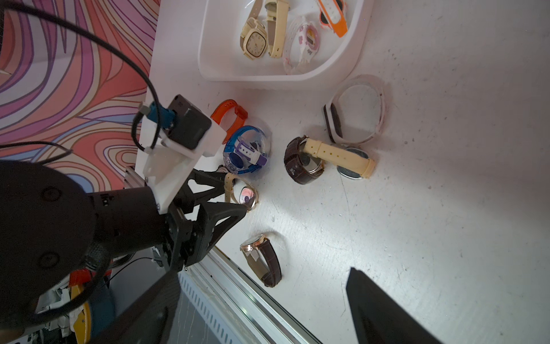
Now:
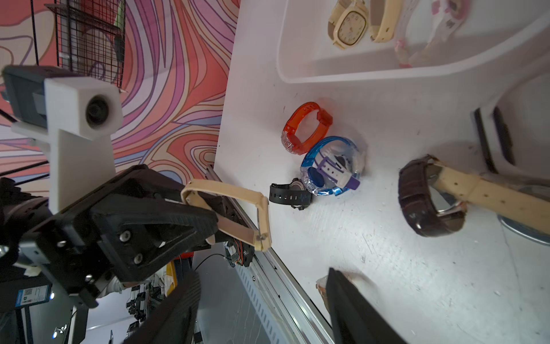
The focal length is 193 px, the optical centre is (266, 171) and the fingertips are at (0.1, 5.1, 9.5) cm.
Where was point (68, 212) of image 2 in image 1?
out of view
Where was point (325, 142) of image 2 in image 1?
[241, 131]
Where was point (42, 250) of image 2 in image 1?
out of view
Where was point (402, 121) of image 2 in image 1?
[290, 114]
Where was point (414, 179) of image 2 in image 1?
[292, 147]
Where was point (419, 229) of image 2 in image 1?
[295, 177]
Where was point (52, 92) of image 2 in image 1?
out of view
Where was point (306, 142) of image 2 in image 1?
[227, 132]
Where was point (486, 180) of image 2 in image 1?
[324, 143]
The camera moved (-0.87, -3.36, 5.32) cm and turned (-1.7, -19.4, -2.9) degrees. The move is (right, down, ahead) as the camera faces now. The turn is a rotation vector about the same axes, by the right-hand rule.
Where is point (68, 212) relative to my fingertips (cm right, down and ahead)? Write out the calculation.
Match in image 1: out of view, so can't triangulate
Estimated depth ~ 13.0 cm
Right of the camera ~ -13.4 cm
Down from the camera ~ 2.6 cm
From the fingertips = (right, down, depth) - fingertips = (-13.4, 2.6, 13.0) - (0.1, 5.1, 9.5) = (-13.5, -2.5, 3.5) cm
Between the fingers? no
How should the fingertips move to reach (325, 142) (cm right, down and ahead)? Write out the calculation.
Match in image 1: (241, 131)
Lens distortion: small
Without the rotation = (241, 131) rotated by (1.7, 19.4, 2.9) degrees = (309, 125)
Shift in y = 125 - 142 = -17 px
Pixels from centre = 125 - 171 = -46 px
Depth = (focal length * move down - pixels from centre * move ahead) / shift = (193 * (-3.36) - (-46) * 5.32) / (-17) = (-648.48 - (-244.72)) / (-17) = -403.76 / (-17) = 23.8 cm
Right of the camera ~ 7.2 cm
Down from the camera ~ -3.3 cm
From the fingertips = (right, down, depth) - fingertips = (7.2, -3.3, 23.8) - (0.1, 5.1, 9.5) = (7.1, -8.4, 14.3) cm
Between the fingers? no
